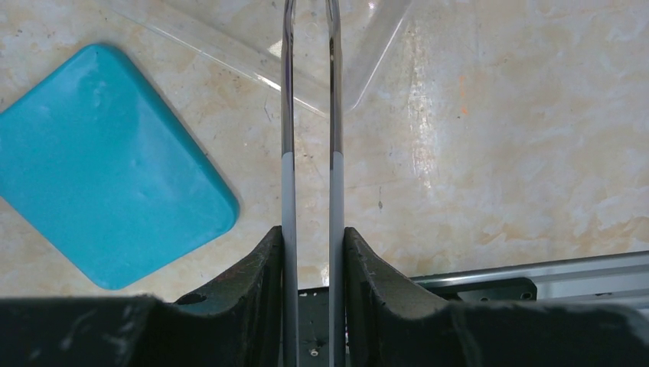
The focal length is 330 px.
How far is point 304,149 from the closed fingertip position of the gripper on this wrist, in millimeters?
143

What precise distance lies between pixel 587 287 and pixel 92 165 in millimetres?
477

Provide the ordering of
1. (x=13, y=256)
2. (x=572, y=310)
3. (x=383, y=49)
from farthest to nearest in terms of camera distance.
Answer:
1. (x=13, y=256)
2. (x=383, y=49)
3. (x=572, y=310)

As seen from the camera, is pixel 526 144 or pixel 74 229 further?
pixel 74 229

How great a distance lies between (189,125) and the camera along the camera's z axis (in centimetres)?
27.8

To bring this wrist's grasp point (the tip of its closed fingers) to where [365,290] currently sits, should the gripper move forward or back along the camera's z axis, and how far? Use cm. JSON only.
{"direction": "back", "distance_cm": 7.0}

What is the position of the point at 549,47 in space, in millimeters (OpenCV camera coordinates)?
(166, -102, 241)

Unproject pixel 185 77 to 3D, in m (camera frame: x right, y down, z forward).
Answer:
(-0.111, -0.086, 0.263)

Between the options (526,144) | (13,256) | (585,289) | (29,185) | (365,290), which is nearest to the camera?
(365,290)

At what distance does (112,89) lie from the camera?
25.9cm

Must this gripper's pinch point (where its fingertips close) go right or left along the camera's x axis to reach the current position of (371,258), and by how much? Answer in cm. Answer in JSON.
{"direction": "right", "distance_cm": 1.8}

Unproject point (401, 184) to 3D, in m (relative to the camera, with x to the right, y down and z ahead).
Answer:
(0.067, -0.001, 0.291)

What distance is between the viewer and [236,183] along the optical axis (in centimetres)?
29.7

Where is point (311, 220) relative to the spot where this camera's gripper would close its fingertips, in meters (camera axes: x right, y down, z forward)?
(-0.009, 0.012, 0.161)

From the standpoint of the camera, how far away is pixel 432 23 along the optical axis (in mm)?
239

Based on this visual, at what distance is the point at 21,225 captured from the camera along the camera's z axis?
32.7 cm

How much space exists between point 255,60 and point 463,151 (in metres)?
0.184

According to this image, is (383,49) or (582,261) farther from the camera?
(582,261)

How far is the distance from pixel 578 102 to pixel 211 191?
308 millimetres

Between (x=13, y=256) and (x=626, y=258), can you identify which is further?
(x=13, y=256)

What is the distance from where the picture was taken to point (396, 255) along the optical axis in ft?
1.052

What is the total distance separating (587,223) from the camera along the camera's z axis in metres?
0.297

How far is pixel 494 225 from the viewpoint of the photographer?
302 millimetres

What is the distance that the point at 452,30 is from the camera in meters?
0.240

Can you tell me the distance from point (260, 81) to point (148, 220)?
16.7 cm

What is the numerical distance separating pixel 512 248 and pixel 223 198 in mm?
272

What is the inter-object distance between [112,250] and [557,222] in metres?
0.420
